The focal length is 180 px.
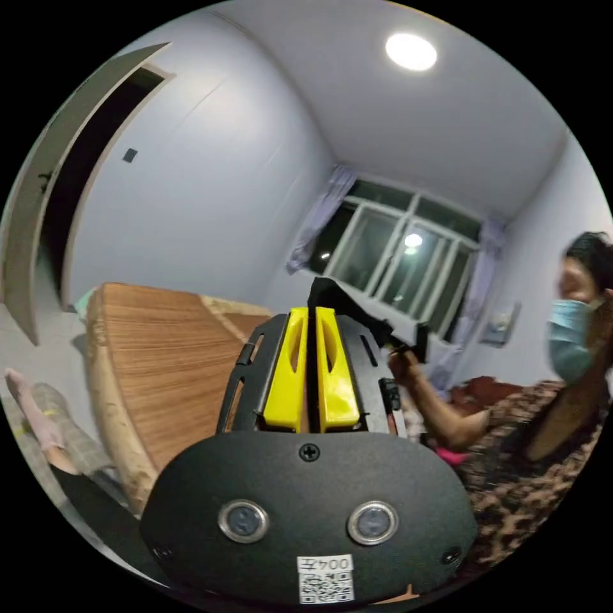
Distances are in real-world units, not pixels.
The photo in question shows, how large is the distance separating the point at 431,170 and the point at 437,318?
3.28 m

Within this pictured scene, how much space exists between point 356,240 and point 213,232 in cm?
316.9

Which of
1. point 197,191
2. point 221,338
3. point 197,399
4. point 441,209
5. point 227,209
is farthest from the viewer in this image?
point 441,209

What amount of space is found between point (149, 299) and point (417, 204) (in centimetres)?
538.0

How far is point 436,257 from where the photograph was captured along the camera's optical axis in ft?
10.87

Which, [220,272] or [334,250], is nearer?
[220,272]

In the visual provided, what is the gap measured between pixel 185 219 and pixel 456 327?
5.31m

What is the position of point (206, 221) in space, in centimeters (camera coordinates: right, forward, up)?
(-167.3, 244.3, 147.2)

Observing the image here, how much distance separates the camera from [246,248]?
340.5 centimetres

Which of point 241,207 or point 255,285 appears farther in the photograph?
point 255,285

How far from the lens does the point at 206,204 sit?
2.27 metres

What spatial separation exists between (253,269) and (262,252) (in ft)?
1.41

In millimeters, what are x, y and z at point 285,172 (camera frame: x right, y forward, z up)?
(-498, 3054, 2884)

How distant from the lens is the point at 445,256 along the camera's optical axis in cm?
322.5

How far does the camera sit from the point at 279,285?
4496mm

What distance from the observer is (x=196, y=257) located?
2.63 m

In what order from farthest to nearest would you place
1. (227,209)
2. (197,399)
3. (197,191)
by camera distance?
(227,209), (197,191), (197,399)

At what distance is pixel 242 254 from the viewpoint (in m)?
3.43

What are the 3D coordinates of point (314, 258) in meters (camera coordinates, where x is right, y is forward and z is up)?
(0.133, 4.419, 1.362)

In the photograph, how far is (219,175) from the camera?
2136 millimetres

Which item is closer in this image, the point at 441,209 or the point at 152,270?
the point at 152,270

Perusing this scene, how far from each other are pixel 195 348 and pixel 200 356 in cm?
10.2

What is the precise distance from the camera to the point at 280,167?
2885 millimetres
